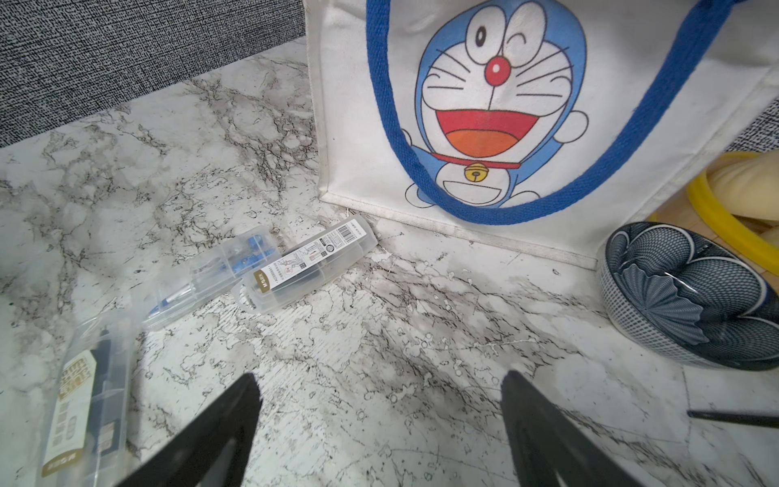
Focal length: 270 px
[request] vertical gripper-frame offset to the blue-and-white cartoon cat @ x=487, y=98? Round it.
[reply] Up by 8 centimeters
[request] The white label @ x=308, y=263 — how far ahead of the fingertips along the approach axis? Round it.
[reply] 16 centimeters
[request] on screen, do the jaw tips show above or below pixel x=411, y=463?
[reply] Above
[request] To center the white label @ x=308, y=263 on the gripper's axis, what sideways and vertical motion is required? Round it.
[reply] Left by 7 centimeters, then down by 5 centimeters
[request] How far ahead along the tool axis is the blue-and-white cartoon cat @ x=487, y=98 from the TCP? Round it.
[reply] 15 centimeters
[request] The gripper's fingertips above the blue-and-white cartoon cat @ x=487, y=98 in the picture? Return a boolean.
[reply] False
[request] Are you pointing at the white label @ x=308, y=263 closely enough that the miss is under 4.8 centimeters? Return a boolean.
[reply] False
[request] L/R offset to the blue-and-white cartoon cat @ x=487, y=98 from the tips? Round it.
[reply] Right by 8 centimeters
